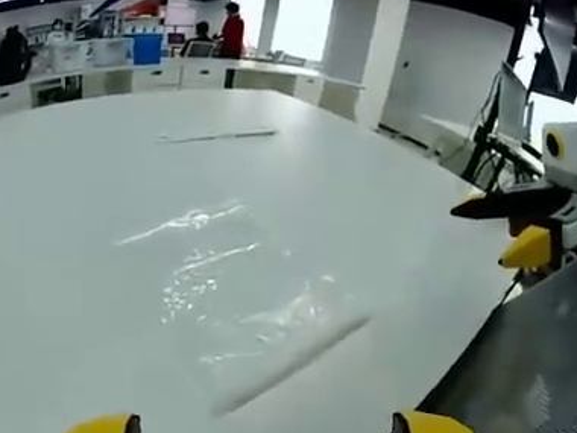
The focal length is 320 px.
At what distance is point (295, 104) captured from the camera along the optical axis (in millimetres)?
1170

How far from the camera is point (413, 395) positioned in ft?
0.706

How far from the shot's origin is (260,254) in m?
0.333

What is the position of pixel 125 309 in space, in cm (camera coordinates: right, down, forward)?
(-13.4, 7.3, 23.2)

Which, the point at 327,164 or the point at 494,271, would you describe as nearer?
the point at 494,271

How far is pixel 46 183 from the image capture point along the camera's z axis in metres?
0.380

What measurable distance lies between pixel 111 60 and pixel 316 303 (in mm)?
2576

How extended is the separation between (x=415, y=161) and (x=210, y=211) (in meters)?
0.653

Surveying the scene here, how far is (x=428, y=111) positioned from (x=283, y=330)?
5.117m

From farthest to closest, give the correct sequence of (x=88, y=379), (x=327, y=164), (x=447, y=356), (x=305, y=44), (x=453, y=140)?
(x=305, y=44), (x=453, y=140), (x=327, y=164), (x=447, y=356), (x=88, y=379)

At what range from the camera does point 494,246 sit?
500 mm

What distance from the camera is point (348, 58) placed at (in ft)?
14.244

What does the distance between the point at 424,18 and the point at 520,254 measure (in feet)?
18.052

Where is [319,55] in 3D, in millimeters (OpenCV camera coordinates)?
(571, -2792, 5046)

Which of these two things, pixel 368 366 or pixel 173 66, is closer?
pixel 368 366

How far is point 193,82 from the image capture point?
2.425 m

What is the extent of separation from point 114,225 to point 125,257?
0.063 m

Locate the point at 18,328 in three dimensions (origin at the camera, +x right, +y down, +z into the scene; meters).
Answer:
(-0.219, 0.082, 0.180)

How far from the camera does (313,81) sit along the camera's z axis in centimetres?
353.8

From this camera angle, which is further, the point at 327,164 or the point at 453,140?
the point at 453,140

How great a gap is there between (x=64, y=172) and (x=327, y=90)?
392.8 cm

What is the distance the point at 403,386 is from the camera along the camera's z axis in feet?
0.728

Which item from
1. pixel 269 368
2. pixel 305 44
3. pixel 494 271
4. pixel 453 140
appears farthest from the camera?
pixel 305 44
